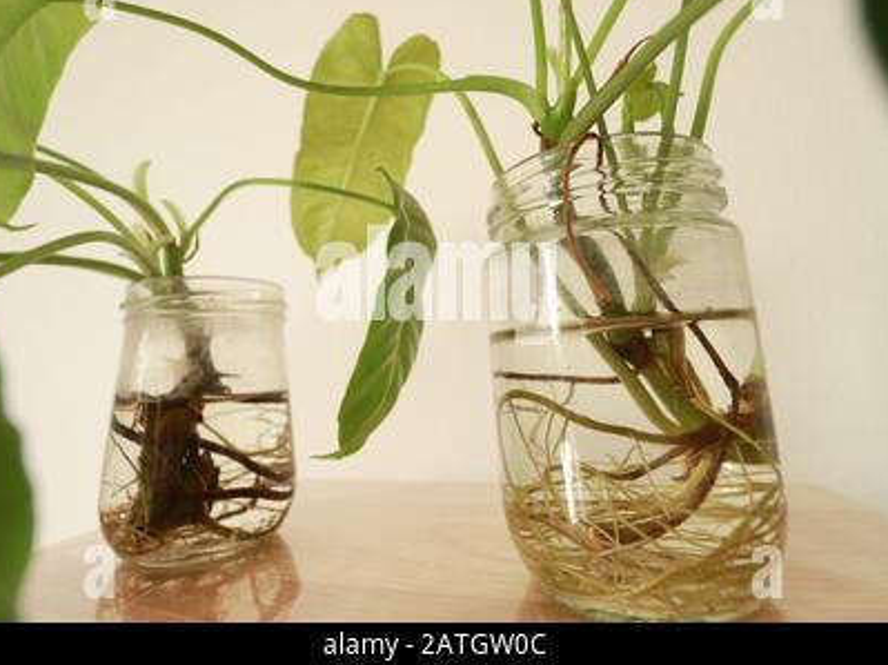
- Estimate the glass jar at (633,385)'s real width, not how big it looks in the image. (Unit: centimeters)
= 7.7
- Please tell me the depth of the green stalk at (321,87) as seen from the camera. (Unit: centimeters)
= 22.5
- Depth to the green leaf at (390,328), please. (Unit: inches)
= 8.5
